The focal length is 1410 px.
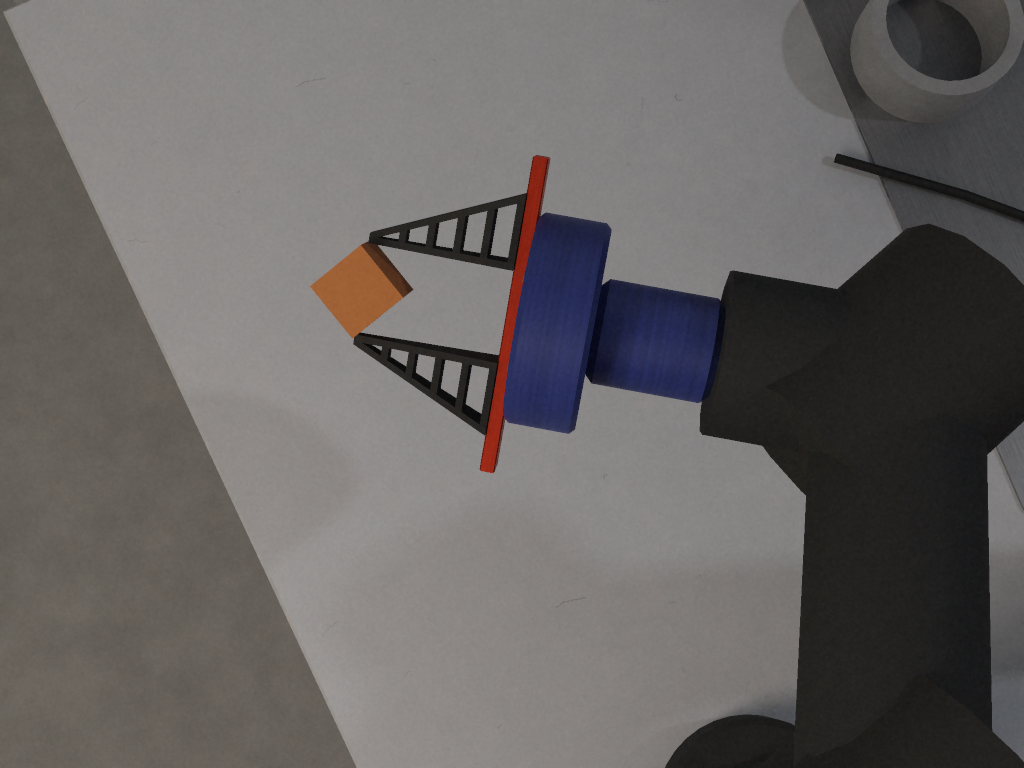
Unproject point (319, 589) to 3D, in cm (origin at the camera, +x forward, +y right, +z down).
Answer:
(83.7, -11.4, 12.2)

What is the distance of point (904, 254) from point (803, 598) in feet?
0.44

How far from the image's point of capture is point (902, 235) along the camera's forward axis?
54.7 centimetres

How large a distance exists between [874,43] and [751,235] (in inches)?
5.36

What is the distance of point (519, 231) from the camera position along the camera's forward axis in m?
0.54

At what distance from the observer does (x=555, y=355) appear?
51.0cm

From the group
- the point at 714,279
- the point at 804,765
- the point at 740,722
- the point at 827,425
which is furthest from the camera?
the point at 714,279

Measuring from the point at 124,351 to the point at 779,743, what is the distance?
3.244 feet

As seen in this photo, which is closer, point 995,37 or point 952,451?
point 952,451

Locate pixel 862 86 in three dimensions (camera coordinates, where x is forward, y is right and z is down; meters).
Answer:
(0.897, 0.223, -0.189)

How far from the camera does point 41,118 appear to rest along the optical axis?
5.259 feet

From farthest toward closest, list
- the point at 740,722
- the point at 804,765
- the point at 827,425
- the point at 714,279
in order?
1. the point at 714,279
2. the point at 740,722
3. the point at 827,425
4. the point at 804,765

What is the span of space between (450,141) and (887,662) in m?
0.52

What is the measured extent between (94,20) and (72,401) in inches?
28.91

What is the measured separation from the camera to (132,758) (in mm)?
1486

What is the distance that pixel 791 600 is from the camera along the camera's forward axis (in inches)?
33.23

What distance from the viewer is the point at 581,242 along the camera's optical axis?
52.0 centimetres

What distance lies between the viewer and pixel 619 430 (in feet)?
2.82

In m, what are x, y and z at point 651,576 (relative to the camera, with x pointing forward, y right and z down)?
(0.844, 0.083, 0.115)

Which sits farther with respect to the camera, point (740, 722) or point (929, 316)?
point (740, 722)

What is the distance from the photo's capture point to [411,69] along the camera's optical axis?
89.4cm

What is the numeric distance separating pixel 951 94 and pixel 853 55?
0.07 meters

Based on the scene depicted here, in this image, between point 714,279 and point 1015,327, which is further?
point 714,279
